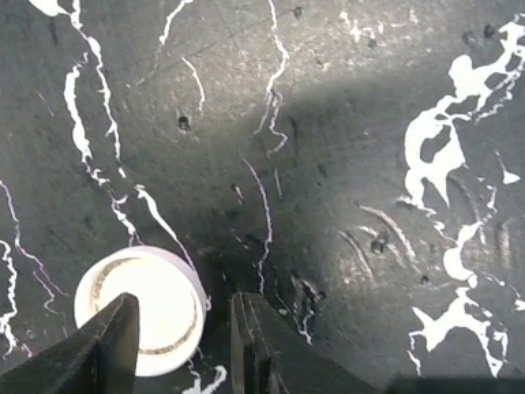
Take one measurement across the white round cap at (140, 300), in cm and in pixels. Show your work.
Physical span ≈ 4.1 cm
Opposite edges: (96, 264), (197, 347)
Apparent span = √((197 − 96)² + (347 − 264)²) = 131 px
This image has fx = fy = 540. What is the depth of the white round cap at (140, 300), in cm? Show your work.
Depth = focal length × physical span ÷ apparent span = 540 × 4.1 ÷ 131 = 16.9 cm
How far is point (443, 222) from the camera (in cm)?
15.5
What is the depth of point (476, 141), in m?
0.15
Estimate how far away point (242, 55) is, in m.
0.15
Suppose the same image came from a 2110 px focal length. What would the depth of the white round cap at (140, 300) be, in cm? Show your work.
Depth = focal length × physical span ÷ apparent span = 2110 × 4.1 ÷ 131 = 66.0 cm
